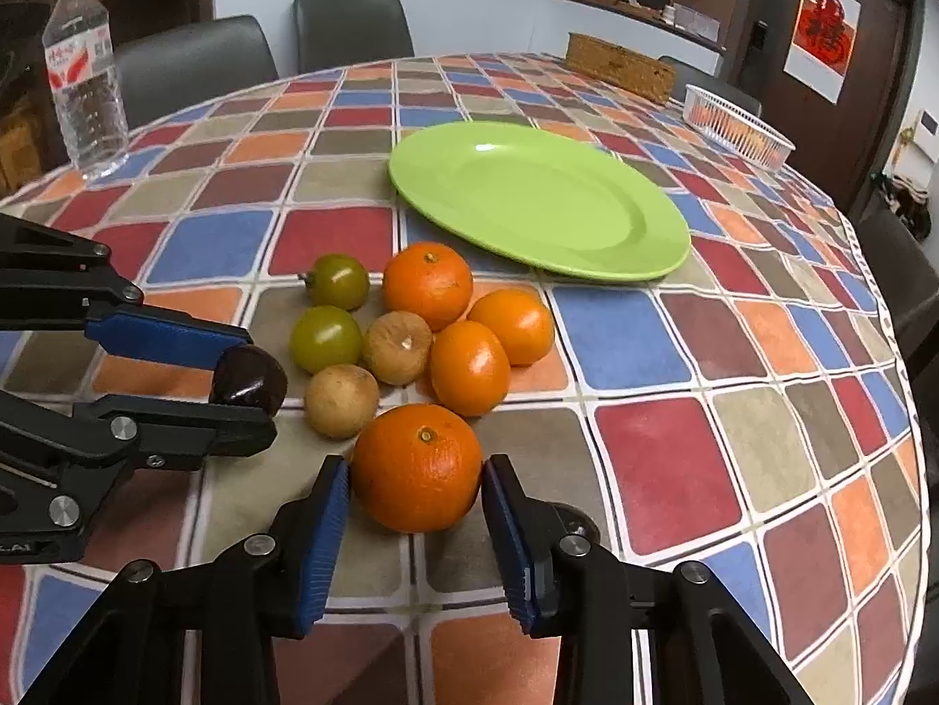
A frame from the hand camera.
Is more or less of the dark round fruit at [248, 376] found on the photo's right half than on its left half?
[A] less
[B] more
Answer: A
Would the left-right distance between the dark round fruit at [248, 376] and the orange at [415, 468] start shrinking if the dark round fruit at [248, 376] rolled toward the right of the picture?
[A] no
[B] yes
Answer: B
